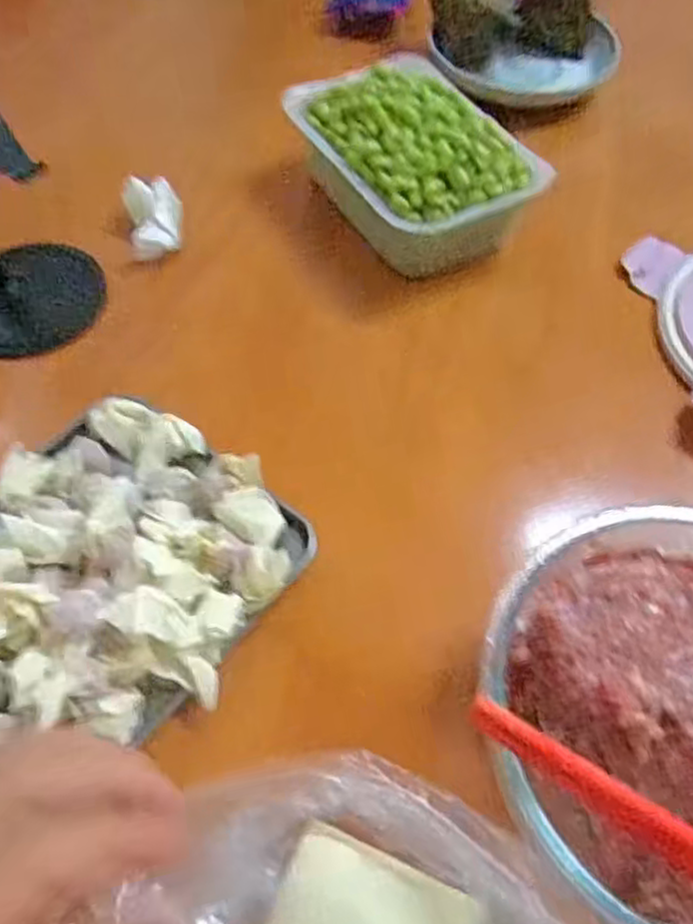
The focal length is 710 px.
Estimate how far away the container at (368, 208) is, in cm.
47.0
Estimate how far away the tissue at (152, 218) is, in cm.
47.4
